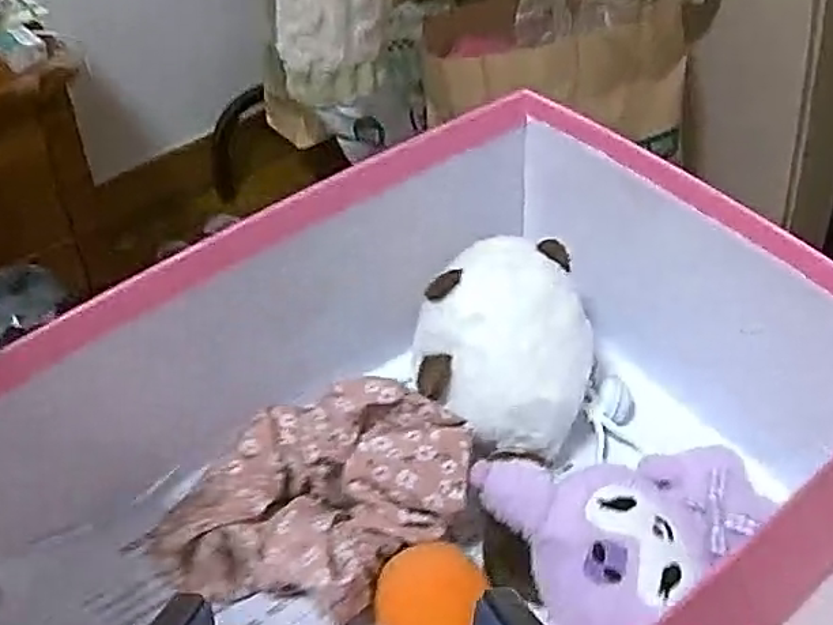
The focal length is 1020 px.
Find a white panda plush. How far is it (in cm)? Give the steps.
Location: (512, 330)
Endpoints: (416, 331), (595, 357)
Size in pixels = sqrt((595 - 416)^2 + (357 - 331)^2) = 181 px
Real size ≈ 7.0 cm
Depth = focal length * real size / size in pixels = 1020 * 7.0 / 181 = 39.4 cm
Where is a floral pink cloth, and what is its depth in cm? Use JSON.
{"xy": [315, 489], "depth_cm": 37.8}
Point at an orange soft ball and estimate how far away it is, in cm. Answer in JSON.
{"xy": [430, 605], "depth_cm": 33.2}
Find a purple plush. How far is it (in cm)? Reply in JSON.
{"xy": [628, 537], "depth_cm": 33.3}
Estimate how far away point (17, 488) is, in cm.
36.2
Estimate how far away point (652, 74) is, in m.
1.145
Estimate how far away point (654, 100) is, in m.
1.161
